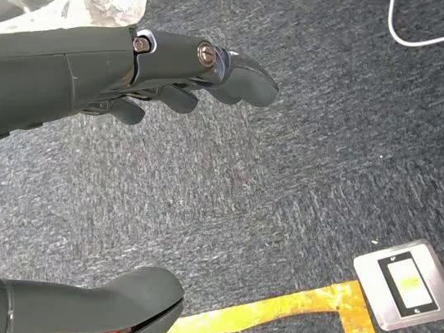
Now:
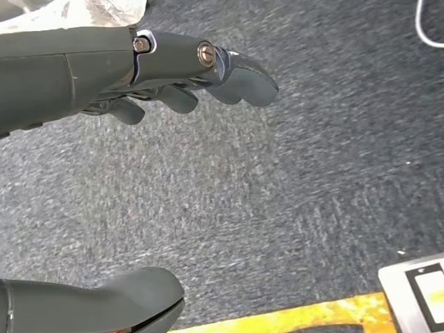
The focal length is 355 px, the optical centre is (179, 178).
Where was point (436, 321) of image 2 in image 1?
[406, 305]
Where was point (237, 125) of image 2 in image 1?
[220, 122]
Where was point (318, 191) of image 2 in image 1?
[296, 184]
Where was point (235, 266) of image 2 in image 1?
[218, 259]
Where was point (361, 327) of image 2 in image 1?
[337, 314]
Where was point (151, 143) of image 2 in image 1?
[135, 141]
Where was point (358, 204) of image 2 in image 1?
[334, 197]
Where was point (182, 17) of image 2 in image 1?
[165, 17]
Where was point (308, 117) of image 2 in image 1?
[287, 114]
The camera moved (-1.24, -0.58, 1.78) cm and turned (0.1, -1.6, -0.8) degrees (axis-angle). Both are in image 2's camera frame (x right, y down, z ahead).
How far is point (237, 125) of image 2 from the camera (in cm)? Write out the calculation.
Match in image 1: (220, 122)
Lens distortion: small
With the camera's turn undone = (220, 122) rotated by (-0.1, 1.6, 0.8) degrees = (231, 123)
Disparity in x = 231 - 237 = -6 px, too small to triangulate
Depth by eye: about 75.4 cm
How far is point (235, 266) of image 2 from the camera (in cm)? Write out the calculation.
Match in image 1: (218, 259)
Lens distortion: small
With the camera's turn undone = (218, 259) rotated by (-0.1, 1.6, 0.8) degrees = (227, 261)
Disparity in x = 227 - 235 = -8 px, too small to triangulate
Depth by eye: about 63.3 cm
